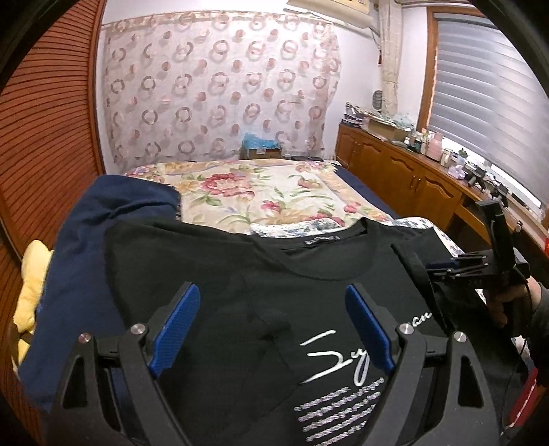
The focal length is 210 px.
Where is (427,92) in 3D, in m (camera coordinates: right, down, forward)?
(1.439, -1.262, 1.236)

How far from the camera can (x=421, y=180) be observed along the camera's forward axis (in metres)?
1.216

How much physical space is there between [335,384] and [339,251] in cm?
19.1

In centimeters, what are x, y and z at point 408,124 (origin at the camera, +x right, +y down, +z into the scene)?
(129.4, -98.9, 151.3)

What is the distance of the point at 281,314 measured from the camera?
8.06 inches

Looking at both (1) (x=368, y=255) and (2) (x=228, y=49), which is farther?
(2) (x=228, y=49)

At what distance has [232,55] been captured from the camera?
137.1cm

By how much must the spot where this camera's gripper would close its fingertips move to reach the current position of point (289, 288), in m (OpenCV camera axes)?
(0.020, 0.036, 0.106)

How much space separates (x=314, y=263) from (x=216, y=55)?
196.2 centimetres

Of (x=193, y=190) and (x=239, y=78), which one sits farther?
(x=239, y=78)

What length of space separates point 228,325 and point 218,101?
76.69 inches

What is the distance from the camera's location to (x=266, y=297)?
21.9 centimetres

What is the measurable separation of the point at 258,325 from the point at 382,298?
6.33 inches

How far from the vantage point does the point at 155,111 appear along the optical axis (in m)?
1.467

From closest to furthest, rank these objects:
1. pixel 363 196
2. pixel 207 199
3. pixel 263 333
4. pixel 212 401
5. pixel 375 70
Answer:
pixel 212 401, pixel 263 333, pixel 207 199, pixel 363 196, pixel 375 70

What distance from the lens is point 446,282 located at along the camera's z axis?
231mm

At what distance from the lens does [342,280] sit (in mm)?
254

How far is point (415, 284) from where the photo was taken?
0.252 meters

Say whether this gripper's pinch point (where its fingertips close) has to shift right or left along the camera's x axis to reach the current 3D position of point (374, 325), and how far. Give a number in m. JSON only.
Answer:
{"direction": "right", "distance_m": 0.043}

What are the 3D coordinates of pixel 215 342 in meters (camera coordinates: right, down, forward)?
(-0.048, 0.096, 0.153)

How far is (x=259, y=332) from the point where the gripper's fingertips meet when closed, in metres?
0.083

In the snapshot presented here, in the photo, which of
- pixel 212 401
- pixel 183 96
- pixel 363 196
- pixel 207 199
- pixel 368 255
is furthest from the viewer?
pixel 183 96

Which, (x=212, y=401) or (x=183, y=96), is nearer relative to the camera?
(x=212, y=401)

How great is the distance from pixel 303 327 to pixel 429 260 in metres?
0.256

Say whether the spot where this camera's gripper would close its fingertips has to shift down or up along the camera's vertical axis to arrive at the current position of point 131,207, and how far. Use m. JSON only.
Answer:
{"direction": "up", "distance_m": 0.057}

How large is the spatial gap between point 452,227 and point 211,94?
220.4 centimetres

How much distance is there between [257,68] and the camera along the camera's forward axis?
4.953 ft
